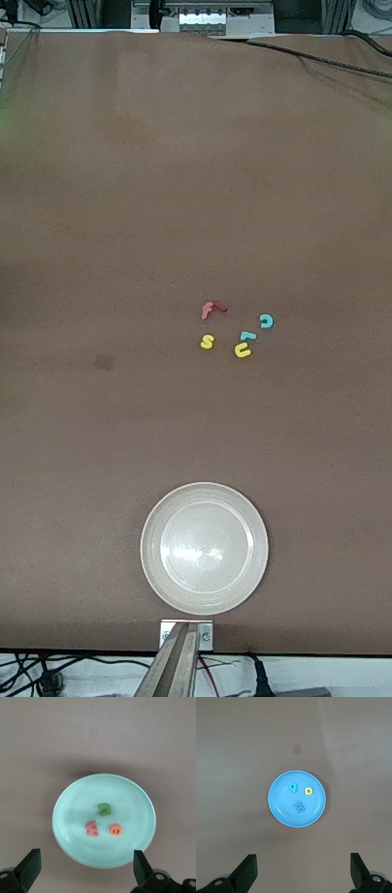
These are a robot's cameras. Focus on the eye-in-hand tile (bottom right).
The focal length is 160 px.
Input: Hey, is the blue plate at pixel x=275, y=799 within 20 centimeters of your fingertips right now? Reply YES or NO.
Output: NO.
